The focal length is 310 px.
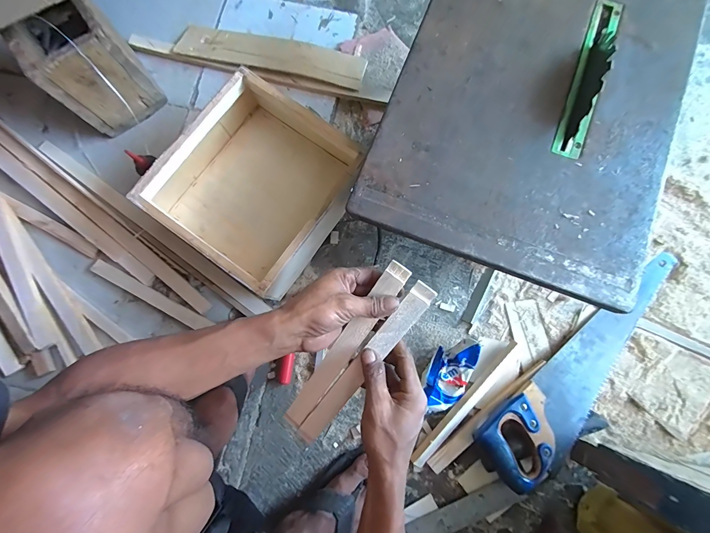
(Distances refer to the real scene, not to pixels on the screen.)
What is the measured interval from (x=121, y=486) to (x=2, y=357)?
61.2 centimetres

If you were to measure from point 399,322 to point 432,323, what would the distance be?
0.24m

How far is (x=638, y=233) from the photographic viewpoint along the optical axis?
0.35 metres

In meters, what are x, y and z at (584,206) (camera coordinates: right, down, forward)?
(0.260, -0.067, 0.359)

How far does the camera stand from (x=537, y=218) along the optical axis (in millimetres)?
358

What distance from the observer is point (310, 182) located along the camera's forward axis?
0.61 m

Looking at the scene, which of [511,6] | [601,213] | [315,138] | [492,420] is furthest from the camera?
[315,138]

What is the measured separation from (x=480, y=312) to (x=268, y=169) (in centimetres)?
47.6

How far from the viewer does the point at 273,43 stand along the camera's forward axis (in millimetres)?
655

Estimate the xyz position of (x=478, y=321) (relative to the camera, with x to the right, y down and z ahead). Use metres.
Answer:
(0.224, 0.100, 0.571)

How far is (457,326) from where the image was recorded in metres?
0.57

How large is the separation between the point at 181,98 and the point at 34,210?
348 millimetres

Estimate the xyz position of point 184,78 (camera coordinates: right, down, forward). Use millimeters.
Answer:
(-352, -389, 651)

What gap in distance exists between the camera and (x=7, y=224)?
22.11 inches

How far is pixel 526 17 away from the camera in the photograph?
409 mm

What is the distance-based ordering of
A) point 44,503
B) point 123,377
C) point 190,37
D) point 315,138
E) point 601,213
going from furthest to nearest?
point 190,37 → point 315,138 → point 601,213 → point 123,377 → point 44,503

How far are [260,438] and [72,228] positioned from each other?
20.68 inches

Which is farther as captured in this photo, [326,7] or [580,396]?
[326,7]

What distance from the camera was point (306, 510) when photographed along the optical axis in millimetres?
485

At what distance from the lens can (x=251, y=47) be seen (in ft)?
2.15

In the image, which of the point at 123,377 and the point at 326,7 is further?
the point at 326,7

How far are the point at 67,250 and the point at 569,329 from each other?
92.2 centimetres

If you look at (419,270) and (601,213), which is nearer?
(601,213)
